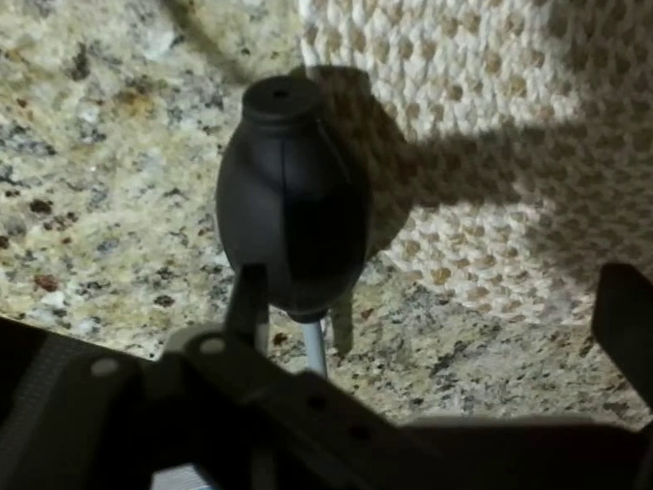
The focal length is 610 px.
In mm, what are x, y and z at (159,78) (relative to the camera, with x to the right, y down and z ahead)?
(-54, -54, 194)

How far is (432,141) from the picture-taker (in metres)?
0.23

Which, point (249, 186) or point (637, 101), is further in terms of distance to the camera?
point (637, 101)

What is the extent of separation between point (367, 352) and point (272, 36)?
16.8 cm

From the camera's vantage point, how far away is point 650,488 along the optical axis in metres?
0.07

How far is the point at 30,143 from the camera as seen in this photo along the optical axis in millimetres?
196

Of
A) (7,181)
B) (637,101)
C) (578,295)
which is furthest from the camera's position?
(578,295)

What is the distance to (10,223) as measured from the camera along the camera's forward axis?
0.21 metres

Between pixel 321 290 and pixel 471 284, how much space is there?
10.9 centimetres

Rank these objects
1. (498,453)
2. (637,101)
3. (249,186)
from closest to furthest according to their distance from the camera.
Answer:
(498,453) → (249,186) → (637,101)

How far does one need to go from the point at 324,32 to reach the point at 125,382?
134 millimetres

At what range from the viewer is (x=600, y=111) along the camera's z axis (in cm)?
24.6

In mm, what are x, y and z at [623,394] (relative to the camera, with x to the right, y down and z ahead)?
(195, 98, 402)

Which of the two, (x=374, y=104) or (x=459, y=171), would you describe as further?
(x=459, y=171)

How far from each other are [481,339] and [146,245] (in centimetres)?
18.3

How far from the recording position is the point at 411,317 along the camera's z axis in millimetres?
297

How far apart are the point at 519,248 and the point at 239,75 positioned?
155mm

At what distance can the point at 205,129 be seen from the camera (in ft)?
0.69

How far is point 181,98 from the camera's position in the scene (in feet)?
0.66

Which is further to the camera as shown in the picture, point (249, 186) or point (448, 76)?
point (448, 76)

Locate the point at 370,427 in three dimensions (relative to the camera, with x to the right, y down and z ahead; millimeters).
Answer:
(6, 26, 87)

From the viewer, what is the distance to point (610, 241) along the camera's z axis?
29.9cm

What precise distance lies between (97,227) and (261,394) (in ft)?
0.49
